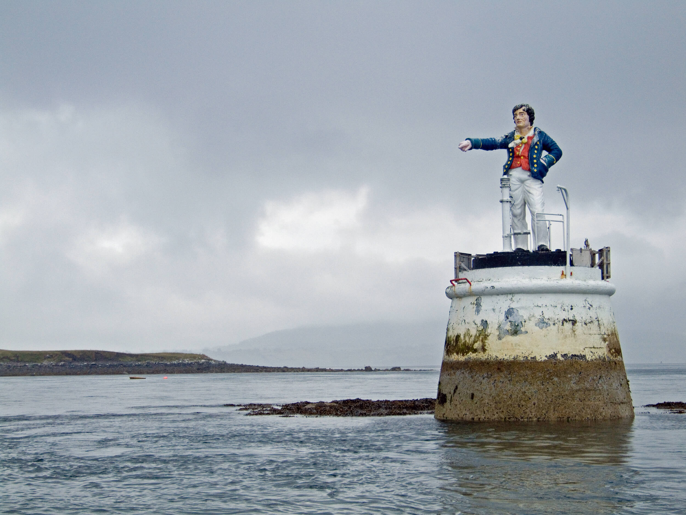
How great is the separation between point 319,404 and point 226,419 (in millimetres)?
5982

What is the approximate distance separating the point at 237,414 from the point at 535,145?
16303 mm

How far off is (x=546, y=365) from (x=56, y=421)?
61.1 ft

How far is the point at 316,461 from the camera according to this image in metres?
14.0

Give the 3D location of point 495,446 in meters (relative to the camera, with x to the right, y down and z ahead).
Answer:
(3.03, 3.74, 14.30)

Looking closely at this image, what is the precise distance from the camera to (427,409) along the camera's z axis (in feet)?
87.2

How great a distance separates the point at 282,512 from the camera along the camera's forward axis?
9.72m

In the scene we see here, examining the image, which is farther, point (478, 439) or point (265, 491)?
point (478, 439)

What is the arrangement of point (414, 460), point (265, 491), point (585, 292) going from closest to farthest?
point (265, 491), point (414, 460), point (585, 292)

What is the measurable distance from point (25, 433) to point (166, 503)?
549 inches

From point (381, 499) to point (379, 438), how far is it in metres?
7.30

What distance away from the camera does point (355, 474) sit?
1239cm

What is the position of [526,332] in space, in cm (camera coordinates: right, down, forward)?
(435, 177, 1705)

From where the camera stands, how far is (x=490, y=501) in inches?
381

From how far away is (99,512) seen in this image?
996 cm

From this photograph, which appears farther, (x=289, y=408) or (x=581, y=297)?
(x=289, y=408)

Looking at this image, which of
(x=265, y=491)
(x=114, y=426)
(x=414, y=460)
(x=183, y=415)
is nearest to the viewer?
(x=265, y=491)

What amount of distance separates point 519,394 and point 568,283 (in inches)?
112

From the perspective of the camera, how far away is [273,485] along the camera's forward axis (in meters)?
11.7

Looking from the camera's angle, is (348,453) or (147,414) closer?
(348,453)

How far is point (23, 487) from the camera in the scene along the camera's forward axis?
12156 mm

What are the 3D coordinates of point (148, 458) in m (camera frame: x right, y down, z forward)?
(-4.11, 4.23, 15.23)

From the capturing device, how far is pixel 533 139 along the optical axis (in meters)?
18.7
